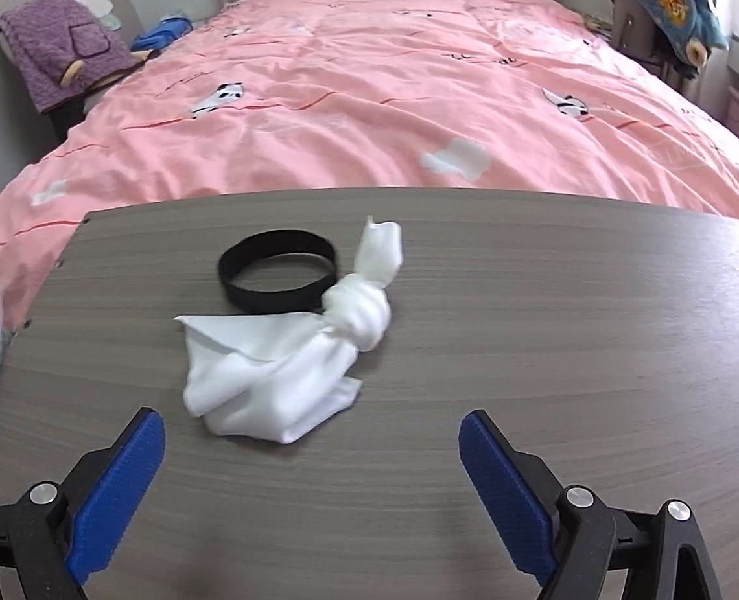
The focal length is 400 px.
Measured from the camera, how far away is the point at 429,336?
188 millimetres

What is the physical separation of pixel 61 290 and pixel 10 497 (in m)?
0.149

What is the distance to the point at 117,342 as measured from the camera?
0.189 m

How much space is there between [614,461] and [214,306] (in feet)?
0.706

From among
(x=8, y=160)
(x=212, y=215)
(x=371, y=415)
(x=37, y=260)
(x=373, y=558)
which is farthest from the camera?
(x=8, y=160)

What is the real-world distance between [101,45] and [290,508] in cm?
162.8

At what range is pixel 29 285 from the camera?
0.363 meters

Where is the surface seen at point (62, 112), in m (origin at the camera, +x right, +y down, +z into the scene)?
(-1.049, -0.681, 0.977)

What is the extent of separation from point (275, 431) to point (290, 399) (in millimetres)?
15

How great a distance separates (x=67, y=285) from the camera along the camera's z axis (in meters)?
0.219

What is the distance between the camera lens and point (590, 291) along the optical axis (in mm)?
202

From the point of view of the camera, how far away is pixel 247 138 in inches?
18.52

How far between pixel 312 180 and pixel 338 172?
0.101ft

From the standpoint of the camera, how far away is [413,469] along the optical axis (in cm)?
14.9

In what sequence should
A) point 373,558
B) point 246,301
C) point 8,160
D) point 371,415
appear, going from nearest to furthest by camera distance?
point 373,558 < point 371,415 < point 246,301 < point 8,160

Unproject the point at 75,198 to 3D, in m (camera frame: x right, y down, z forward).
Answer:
(-0.384, -0.139, 0.411)

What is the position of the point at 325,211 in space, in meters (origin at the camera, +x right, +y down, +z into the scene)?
(-0.027, -0.056, 0.248)

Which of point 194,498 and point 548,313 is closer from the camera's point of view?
point 194,498

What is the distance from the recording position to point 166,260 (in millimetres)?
227

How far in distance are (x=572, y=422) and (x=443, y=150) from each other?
1.079 ft

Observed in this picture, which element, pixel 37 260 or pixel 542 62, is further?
pixel 542 62

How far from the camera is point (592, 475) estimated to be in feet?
0.464

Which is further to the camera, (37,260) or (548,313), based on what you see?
(37,260)
